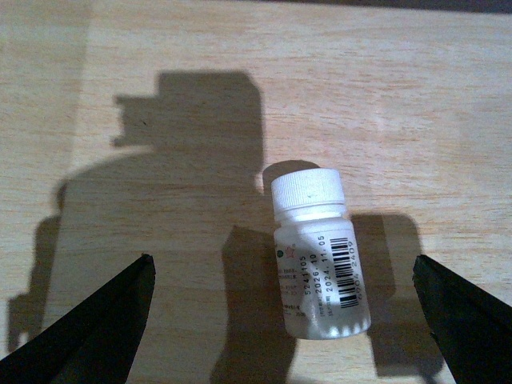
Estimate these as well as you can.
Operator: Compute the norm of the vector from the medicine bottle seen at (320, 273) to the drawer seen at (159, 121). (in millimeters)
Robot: 95 mm
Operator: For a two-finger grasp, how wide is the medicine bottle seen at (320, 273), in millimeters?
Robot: 28 mm
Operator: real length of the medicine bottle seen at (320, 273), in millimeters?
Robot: 56 mm
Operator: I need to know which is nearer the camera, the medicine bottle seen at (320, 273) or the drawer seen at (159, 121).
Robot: the medicine bottle
